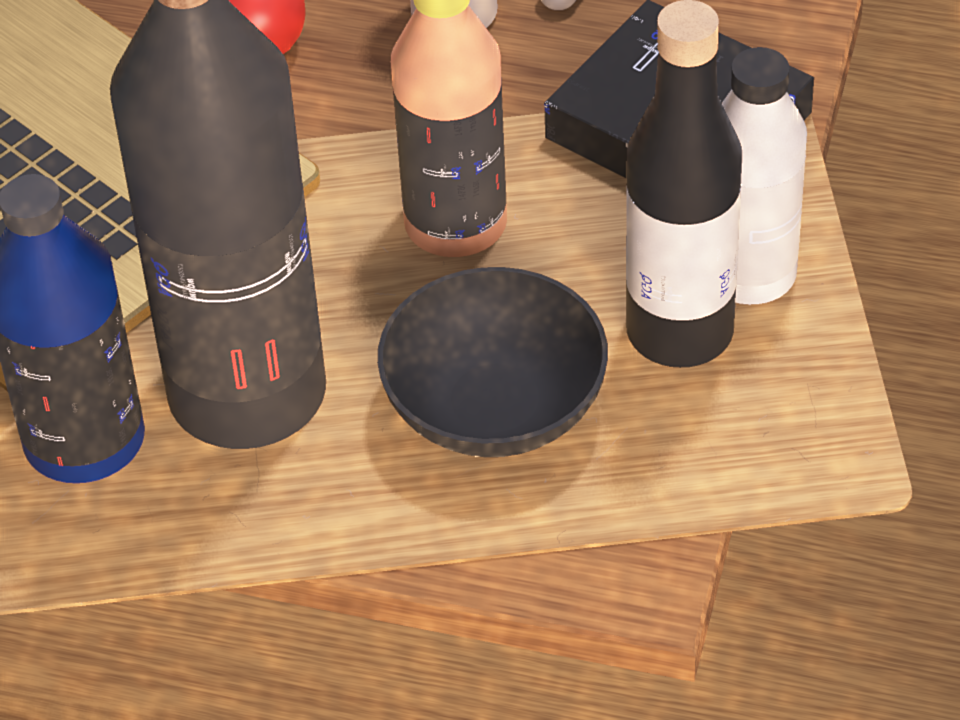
Calculate the distance from the bottle at (x=683, y=201) to the bowl at (x=493, y=360).
Close to 0.16 metres.
Please report the distance between the lens and the bottle at (x=683, y=201).
It's 1.47 metres away.
What's the camera's distance to the bowl at (x=493, y=360)?
Maybe 1.58 metres.
Measure how much further back point (x=927, y=578) is relative to point (x=131, y=237).
Approximately 0.81 metres.
